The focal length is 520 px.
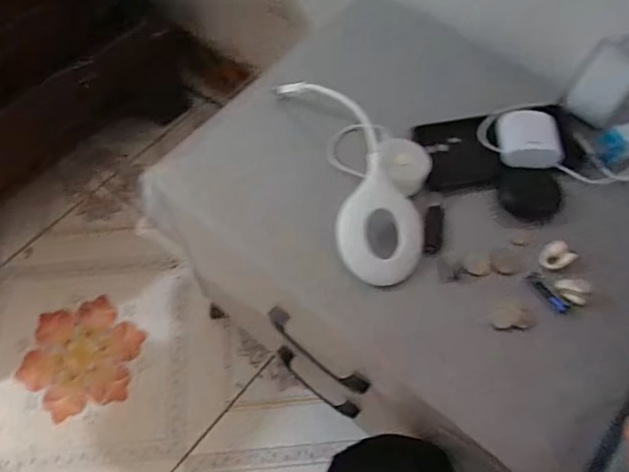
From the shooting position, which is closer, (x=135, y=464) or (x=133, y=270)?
(x=135, y=464)

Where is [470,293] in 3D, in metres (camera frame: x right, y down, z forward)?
(0.145, 0.053, 0.481)

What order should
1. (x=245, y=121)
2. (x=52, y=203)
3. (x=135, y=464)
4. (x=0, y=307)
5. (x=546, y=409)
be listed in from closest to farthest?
1. (x=546, y=409)
2. (x=245, y=121)
3. (x=135, y=464)
4. (x=0, y=307)
5. (x=52, y=203)

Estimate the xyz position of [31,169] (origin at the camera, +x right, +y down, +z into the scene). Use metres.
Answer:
(-0.532, -0.125, 0.963)

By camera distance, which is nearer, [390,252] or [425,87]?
[390,252]

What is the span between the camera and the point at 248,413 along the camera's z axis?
83.3cm

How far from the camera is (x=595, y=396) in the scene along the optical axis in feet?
1.44

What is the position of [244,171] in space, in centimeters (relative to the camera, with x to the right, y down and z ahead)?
(-7.1, -6.5, 51.8)

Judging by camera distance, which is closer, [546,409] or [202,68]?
[546,409]

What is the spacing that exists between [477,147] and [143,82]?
0.78 m

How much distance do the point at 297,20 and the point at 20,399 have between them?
0.78m

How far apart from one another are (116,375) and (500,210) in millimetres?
678

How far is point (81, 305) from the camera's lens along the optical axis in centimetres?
93.5

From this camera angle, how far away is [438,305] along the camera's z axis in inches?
20.57

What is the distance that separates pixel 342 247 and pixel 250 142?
0.16 meters

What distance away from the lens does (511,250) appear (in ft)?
1.60

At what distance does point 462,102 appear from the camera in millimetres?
559

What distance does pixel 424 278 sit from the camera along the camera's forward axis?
527mm

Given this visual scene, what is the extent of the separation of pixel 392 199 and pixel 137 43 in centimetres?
76.8

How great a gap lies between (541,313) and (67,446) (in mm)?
737

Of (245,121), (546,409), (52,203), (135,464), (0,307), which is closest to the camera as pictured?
(546,409)

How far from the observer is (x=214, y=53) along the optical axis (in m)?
1.08

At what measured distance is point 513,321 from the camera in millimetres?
458
